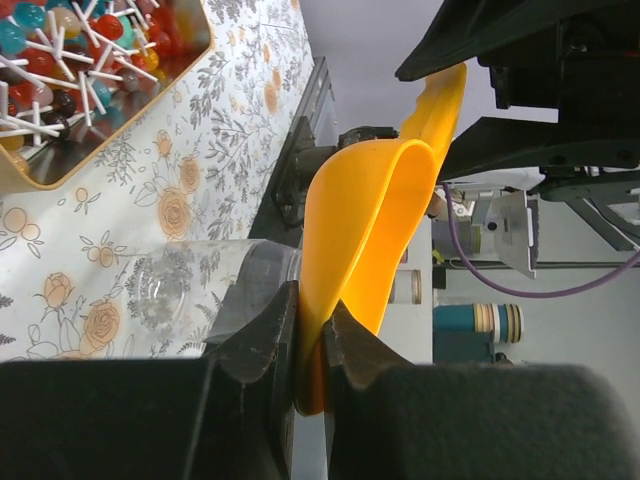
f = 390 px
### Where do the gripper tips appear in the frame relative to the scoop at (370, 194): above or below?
In the frame, the gripper tips are below the scoop at (370, 194).

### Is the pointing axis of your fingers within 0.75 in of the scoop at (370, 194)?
Nope.

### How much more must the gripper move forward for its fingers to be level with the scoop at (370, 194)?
Looks like 1.4 cm.

